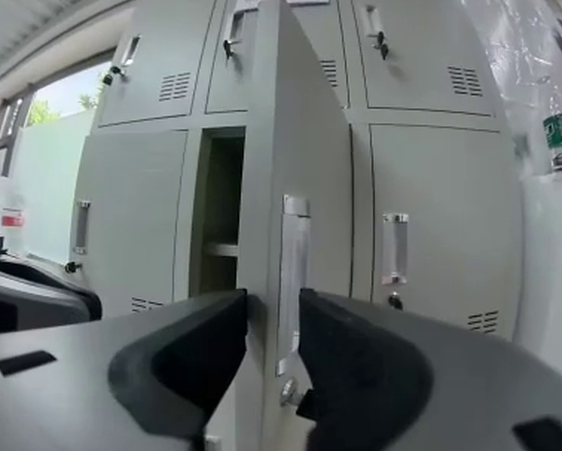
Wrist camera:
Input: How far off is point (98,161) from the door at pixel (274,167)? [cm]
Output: 47.0 cm
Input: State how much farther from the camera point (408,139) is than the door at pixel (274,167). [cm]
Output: 20.3 cm
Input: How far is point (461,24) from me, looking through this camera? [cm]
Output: 29.2 cm
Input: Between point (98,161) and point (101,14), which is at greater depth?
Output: Point (101,14)
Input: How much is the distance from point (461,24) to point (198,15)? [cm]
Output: 61.7 cm
